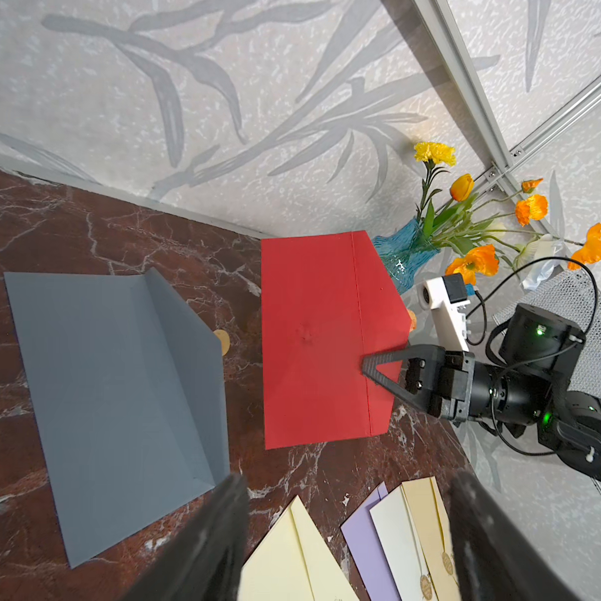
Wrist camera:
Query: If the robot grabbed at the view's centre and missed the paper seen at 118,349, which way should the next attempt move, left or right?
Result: left
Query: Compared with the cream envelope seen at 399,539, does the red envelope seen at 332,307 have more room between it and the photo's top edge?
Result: no
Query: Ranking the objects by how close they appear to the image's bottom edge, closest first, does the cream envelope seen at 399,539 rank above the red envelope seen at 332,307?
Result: yes
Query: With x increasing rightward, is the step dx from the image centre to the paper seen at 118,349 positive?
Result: no
